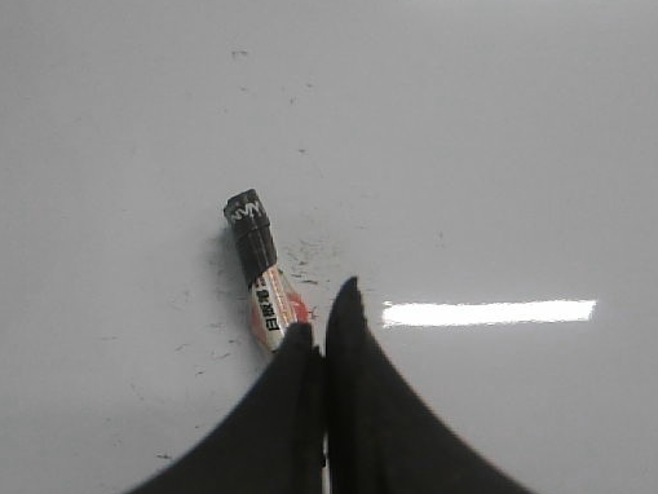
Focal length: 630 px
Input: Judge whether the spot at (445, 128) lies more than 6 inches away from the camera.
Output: Yep.
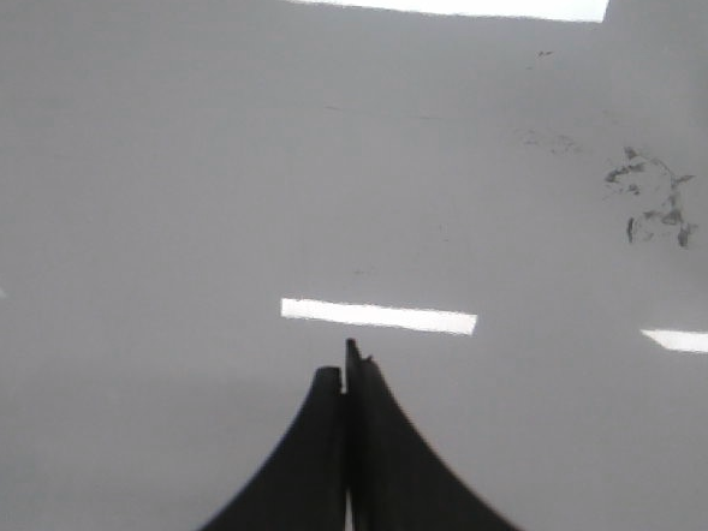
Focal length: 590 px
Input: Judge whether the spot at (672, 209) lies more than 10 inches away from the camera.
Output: Yep.
